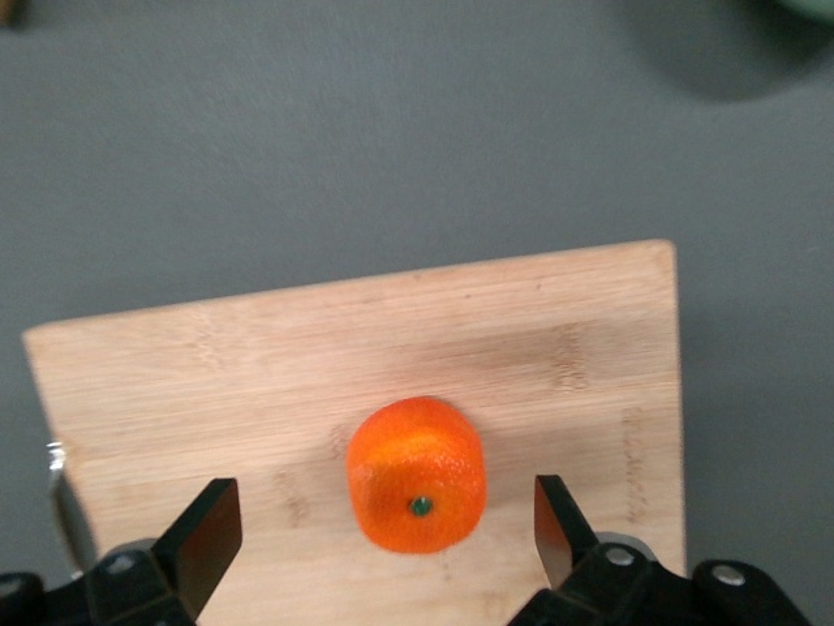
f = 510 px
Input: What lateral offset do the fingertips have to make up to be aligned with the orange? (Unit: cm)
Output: 0.8cm to the right
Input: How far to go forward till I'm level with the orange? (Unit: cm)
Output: 5.2cm
